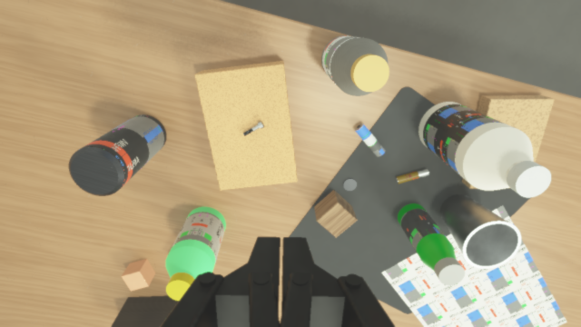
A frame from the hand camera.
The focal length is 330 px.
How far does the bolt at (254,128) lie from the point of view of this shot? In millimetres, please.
~392 millimetres
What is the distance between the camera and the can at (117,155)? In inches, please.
~12.6 inches
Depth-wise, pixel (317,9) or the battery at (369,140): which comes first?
the battery at (369,140)
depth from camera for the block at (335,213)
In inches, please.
~17.6 inches
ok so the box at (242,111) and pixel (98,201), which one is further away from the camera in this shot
pixel (98,201)
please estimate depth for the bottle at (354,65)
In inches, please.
~10.9 inches
